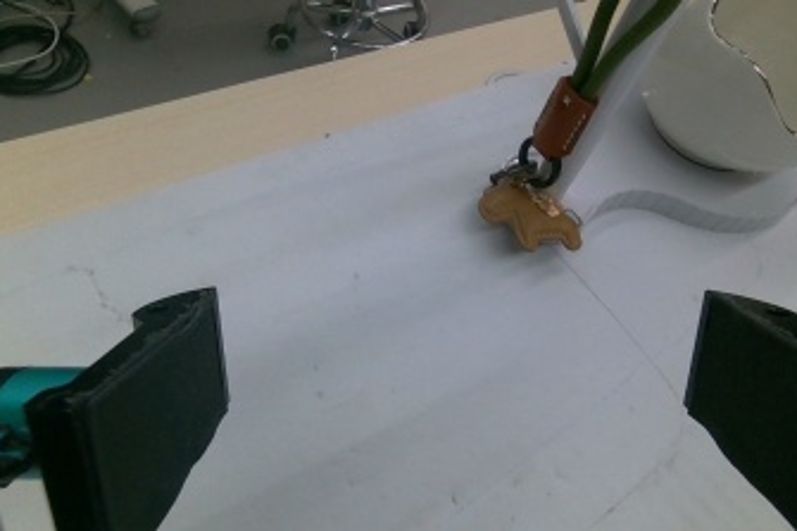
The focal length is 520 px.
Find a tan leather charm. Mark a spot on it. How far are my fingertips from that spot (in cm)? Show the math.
Where the fingertips would meet: at (448, 320), depth: about 11.4 cm
Tan leather charm: at (567, 113), depth: about 23.2 cm
Ahead = object depth - fingertip depth = 23.2 - 11.4 = 11.8 cm
Right of the fingertips: about 6.4 cm
Down from the fingertips: about -8.5 cm
Straight-line distance = sqrt(ahead^2 + right^2 + down^2) = sqrt(11.8^2 + 6.4^2 + (-8.5)^2) = 15.9 cm
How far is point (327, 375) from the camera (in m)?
0.228
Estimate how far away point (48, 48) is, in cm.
116.4
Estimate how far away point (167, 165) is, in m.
0.293
